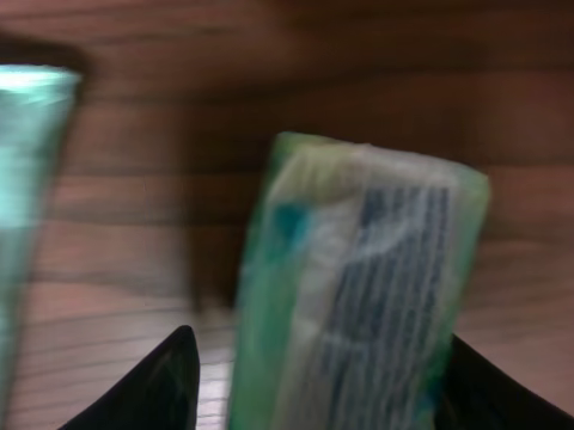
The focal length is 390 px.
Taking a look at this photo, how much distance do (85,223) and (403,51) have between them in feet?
0.318

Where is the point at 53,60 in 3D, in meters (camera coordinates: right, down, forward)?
(-0.060, -0.040, 0.100)

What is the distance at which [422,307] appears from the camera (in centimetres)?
7.0

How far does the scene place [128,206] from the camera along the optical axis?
10.6 cm

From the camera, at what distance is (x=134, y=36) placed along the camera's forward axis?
0.325 ft

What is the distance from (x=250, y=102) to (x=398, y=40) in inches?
1.65

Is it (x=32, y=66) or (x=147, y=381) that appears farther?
(x=32, y=66)

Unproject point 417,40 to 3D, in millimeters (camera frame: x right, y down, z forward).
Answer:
(34, -46, 100)

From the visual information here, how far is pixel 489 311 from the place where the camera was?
0.112 m

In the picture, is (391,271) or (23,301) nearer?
(391,271)

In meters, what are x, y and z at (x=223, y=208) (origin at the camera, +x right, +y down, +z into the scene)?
(-0.017, -0.002, 0.106)

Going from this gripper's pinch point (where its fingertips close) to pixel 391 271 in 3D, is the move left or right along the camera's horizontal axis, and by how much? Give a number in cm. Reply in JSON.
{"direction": "right", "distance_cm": 1.7}

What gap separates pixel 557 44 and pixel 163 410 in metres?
0.129

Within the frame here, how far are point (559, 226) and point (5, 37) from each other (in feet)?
0.515

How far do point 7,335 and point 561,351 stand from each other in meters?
0.162

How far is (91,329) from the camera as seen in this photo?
0.111 meters

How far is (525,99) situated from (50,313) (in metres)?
0.144

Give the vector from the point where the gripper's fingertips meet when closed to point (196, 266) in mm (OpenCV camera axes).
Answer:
(-26, -20, 14)

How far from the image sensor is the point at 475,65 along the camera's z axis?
10.1cm

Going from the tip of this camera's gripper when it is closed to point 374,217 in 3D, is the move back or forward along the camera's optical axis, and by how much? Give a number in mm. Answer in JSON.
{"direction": "back", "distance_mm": 25}

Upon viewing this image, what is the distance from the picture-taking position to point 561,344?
0.373ft

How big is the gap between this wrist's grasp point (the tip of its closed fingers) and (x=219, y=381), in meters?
0.032

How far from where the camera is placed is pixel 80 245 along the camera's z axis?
107 mm

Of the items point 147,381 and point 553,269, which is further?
point 553,269

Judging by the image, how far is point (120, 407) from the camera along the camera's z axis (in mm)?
61
